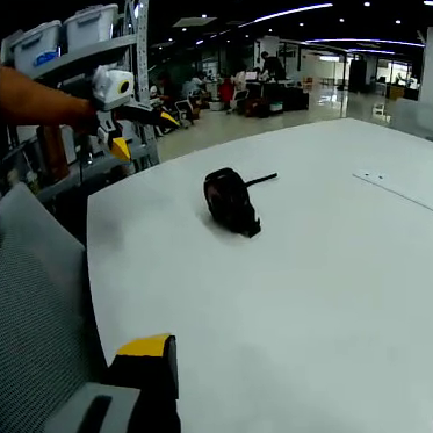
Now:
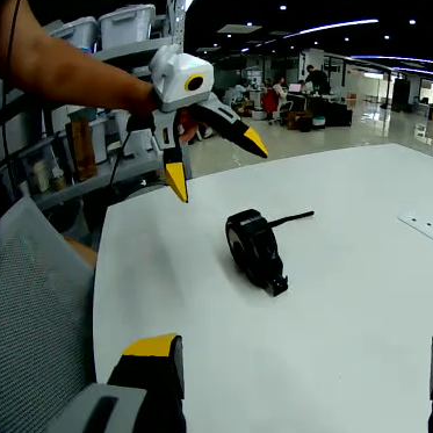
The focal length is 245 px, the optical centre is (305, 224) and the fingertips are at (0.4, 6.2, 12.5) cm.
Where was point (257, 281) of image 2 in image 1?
[234, 227]
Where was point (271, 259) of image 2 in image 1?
[244, 205]
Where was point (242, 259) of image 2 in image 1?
[219, 209]
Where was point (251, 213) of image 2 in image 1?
[226, 170]
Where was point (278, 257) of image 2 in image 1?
[250, 204]
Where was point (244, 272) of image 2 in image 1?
[221, 222]
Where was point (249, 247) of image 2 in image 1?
[226, 197]
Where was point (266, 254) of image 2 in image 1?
[240, 200]
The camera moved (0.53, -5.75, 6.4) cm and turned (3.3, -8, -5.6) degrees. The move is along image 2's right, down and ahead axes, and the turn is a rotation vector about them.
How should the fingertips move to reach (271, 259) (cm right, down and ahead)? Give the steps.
In image 1: (244, 205)
Lens distortion: small
With the camera's turn undone = (244, 205) rotated by (-3.3, 8, 5.6) degrees = (281, 215)
Disparity in y = 215 - 259 = -44 px
Pixels from centre = 215 - 224 = -9 px
Depth = (focal length · move down - pixels from centre · move ahead) / disparity = (245 · (-5.75) - (-9) · 6.4) / (-44) = (-1408.75 - (-57.6)) / (-44) = -1351.15 / (-44) = 30.7 cm
Right of the camera ≈ -4.4 cm
Down from the camera ≈ 4.5 cm
Offset = (right, down, depth) - fingertips = (-4.4, 4.5, 30.7) - (0.4, 6.2, 12.5) = (-4.8, -1.7, 18.2) cm
Would the fingertips close on that exact spot? no
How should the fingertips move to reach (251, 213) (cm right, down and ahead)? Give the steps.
In image 1: (226, 170)
Lens distortion: too large to triangulate
Depth ≈ 31.4 cm
Right of the camera ≈ -7.1 cm
Down from the camera ≈ -1.5 cm
Offset = (right, down, depth) - fingertips = (-7.1, -1.5, 31.4) - (0.4, 6.2, 12.5) = (-7.5, -7.7, 18.9) cm
Would the fingertips close on that exact spot? no
